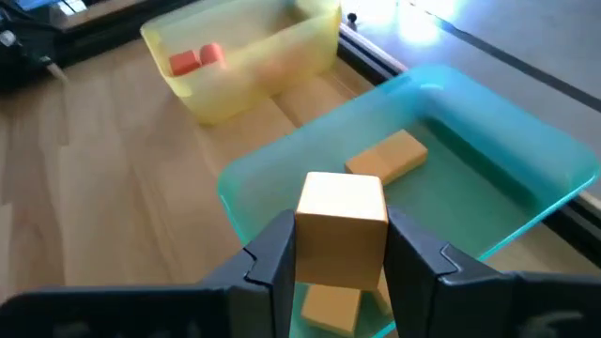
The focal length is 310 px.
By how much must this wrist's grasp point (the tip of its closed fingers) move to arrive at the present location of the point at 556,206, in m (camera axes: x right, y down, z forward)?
(0.117, 0.000, 0.045)

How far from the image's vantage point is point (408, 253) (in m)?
0.075

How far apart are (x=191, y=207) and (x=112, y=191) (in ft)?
0.282

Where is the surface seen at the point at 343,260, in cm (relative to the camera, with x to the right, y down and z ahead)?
(1.1, 2.8, 9.6)

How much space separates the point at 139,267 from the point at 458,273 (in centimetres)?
24.0

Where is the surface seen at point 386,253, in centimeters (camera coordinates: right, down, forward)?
(2.3, 2.5, 9.0)

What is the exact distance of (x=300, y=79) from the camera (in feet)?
1.100

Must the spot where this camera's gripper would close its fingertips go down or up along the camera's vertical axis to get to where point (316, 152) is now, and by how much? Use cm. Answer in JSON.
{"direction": "up", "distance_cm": 3.2}

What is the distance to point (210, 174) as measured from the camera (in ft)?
0.916

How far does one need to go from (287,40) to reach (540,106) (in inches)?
62.30

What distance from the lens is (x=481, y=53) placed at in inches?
66.22

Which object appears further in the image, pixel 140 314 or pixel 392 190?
pixel 392 190

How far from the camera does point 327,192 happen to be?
0.105 metres

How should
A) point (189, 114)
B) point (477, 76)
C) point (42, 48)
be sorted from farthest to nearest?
point (477, 76) > point (42, 48) > point (189, 114)

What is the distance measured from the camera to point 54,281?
235 mm

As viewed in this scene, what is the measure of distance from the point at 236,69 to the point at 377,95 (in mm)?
135

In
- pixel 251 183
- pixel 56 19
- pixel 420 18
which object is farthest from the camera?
pixel 420 18

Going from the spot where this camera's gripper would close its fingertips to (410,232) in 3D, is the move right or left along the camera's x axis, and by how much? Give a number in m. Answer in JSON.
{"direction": "right", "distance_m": 0.018}

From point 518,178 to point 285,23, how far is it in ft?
1.082

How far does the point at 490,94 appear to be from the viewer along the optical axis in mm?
204

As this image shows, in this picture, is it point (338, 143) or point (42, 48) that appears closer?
point (338, 143)

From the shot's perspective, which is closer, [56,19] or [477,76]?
[56,19]

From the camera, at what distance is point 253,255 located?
71mm

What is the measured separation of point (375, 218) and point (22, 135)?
1.445ft

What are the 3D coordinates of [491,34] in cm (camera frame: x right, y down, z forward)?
(109.4, -80.9, 179.0)

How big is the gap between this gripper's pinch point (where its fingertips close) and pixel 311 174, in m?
0.021

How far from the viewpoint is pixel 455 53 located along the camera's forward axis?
1706mm
